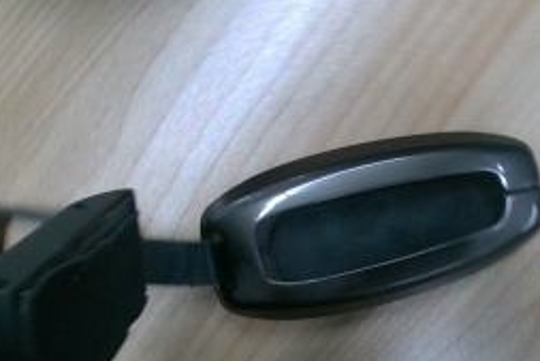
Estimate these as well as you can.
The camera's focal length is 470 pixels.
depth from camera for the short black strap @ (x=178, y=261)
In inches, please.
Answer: Around 4.6 inches
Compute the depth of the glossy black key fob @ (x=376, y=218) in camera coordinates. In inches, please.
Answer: Around 4.8 inches
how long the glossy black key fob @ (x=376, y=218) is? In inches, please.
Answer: Around 3.4 inches
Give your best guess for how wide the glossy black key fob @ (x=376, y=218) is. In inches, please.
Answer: Around 1.6 inches
